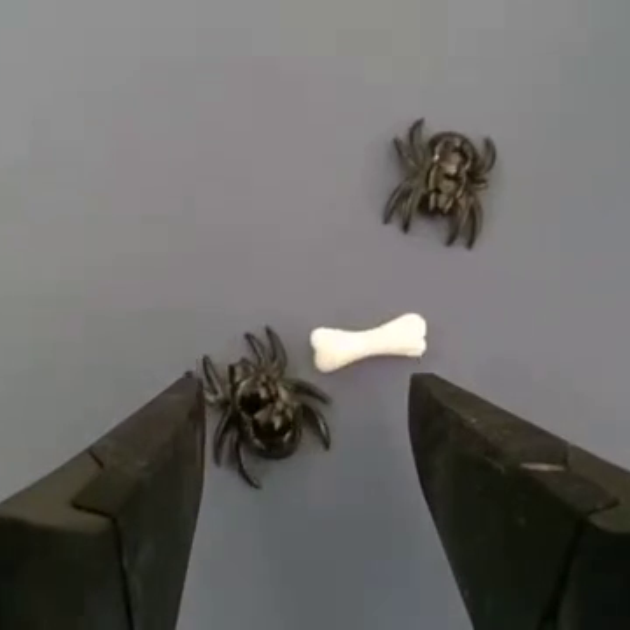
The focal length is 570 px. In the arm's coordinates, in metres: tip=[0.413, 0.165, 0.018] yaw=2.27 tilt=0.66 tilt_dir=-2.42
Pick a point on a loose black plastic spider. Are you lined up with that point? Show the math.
Loose black plastic spider: at (265, 406)
Going straight down, the gripper lands at: (301, 418)
Error right in the picture ≈ -0.008 m
Error up in the picture ≈ 0.003 m
Picture right, in the arm's axes = (cos(yaw), sin(yaw)) = (cos(2.27), sin(2.27)) = (-0.644, 0.765)
Picture up, in the arm's axes = (-sin(yaw), cos(yaw)) = (-0.765, -0.644)
Move = error right · picture right + error up · picture up = -0.008 · (-0.644, 0.765) + 0.003 · (-0.765, -0.644) = (0.003, -0.008) m
Goal = tip + move = (0.413, 0.165) + (0.003, -0.008) = (0.416, 0.157) m
Length of the move = √(0.003² + (-0.008)²) = 0.009 m
Lined up (within 0.02 m)? 0.009 < 0.02, so yes
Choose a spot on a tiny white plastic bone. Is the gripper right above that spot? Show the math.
Tiny white plastic bone: at (370, 342)
Going straight down, the gripper lands at: (301, 418)
Error right in the picture ≈ 0.015 m
Error up in the picture ≈ 0.016 m
Picture right, in the arm's axes = (cos(yaw), sin(yaw)) = (cos(2.27), sin(2.27)) = (-0.644, 0.765)
Picture up, in the arm's axes = (-sin(yaw), cos(yaw)) = (-0.765, -0.644)
Move = error right · picture right + error up · picture up = 0.015 · (-0.644, 0.765) + 0.016 · (-0.765, -0.644) = (-0.022, 0.001) m
Goal = tip + move = (0.413, 0.165) + (-0.022, 0.001) = (0.391, 0.166) m
Length of the move = √((-0.022)² + 0.001²) = 0.022 m
Lined up (within 0.02 m)? 0.022 ≥ 0.02, so no
